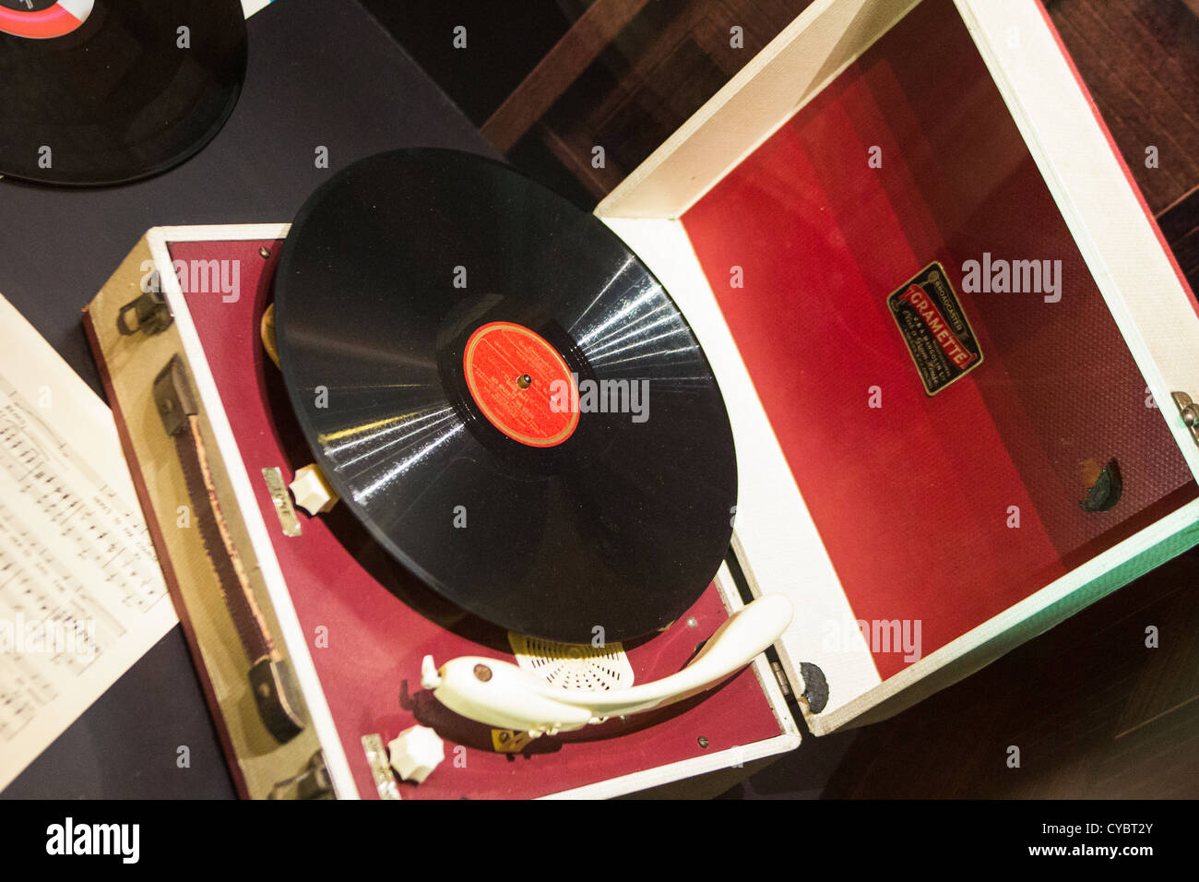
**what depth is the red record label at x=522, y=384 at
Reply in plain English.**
Looking through the camera, the red record label at x=522, y=384 is about 28.5 in away.

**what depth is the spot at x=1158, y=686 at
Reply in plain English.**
Looking through the camera, the spot at x=1158, y=686 is about 34.4 in away.

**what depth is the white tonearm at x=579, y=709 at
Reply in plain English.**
Looking through the camera, the white tonearm at x=579, y=709 is about 24.7 in away.

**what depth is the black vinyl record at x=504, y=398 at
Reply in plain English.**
Looking through the camera, the black vinyl record at x=504, y=398 is about 28.1 in away.

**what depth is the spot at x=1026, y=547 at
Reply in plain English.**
Looking through the camera, the spot at x=1026, y=547 is about 29.2 in away.

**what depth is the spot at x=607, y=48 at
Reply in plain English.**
Looking through the camera, the spot at x=607, y=48 is about 38.2 in away.

